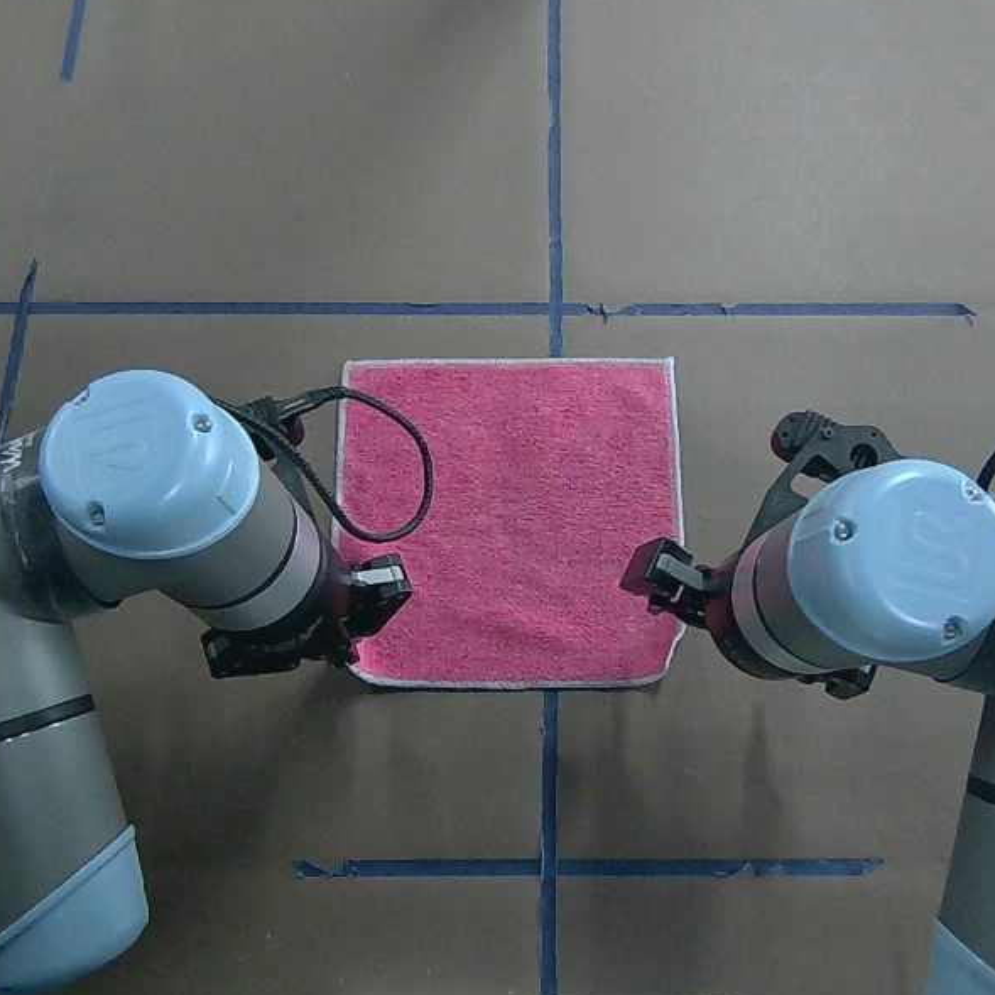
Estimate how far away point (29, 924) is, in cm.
47.8
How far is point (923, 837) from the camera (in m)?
0.763
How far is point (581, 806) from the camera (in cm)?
76.7
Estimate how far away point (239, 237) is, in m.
0.920
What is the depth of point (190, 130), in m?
0.946
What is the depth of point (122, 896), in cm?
50.2
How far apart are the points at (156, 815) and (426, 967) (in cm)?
20.0
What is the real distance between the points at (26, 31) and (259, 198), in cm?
26.2
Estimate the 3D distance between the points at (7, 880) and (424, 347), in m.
0.490
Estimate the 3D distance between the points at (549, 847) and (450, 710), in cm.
11.0
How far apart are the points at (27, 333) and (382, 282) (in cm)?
26.8
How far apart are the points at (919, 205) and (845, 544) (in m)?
0.565
